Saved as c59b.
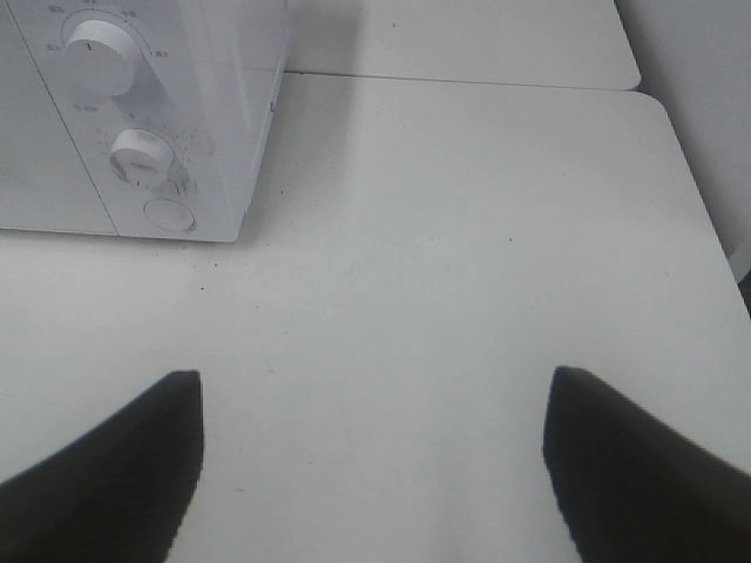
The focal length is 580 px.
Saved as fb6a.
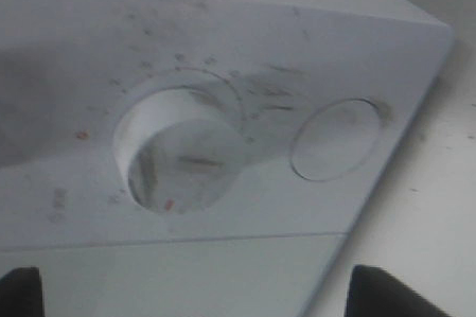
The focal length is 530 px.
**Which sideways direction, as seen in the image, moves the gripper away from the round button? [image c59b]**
Right.

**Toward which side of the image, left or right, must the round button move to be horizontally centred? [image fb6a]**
Left.

